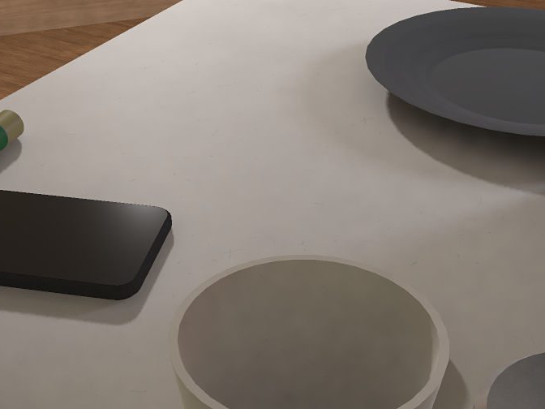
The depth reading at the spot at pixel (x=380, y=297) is 0.326 meters.
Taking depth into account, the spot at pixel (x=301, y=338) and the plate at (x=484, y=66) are 0.389 meters apart.
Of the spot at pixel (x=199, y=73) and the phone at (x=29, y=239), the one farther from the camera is the spot at pixel (x=199, y=73).
